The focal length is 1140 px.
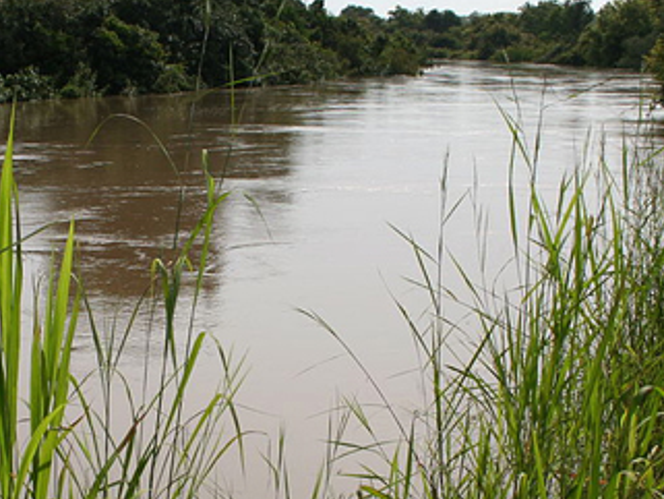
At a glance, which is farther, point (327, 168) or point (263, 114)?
point (263, 114)

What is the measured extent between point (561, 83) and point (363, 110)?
1026 cm

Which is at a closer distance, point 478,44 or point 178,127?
point 178,127

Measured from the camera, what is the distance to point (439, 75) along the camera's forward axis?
114 feet

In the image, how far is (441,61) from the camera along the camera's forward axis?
163 feet

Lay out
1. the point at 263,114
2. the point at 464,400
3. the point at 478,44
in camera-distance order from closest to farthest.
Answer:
the point at 464,400 → the point at 263,114 → the point at 478,44

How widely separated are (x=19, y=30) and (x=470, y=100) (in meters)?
8.55

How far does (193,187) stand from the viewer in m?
9.58

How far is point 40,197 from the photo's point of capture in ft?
29.4

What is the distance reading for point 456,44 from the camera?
195ft

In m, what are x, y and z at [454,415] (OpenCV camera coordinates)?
(0.28, 0.38, 2.68)

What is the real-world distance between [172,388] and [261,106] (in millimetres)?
16056

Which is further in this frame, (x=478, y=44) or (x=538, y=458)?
(x=478, y=44)

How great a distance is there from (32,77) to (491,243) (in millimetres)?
13780

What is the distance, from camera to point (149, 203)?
874cm

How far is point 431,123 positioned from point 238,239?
9.68 meters

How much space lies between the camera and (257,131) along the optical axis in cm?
1530

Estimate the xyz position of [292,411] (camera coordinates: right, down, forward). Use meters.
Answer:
(-0.14, 0.57, 4.03)

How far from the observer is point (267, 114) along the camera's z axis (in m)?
18.3

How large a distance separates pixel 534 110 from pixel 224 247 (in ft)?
34.5

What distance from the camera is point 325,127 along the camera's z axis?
16.2m

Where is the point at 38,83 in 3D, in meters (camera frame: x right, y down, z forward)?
(-5.15, -2.91, 19.70)

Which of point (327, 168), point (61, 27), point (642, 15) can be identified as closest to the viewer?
point (327, 168)
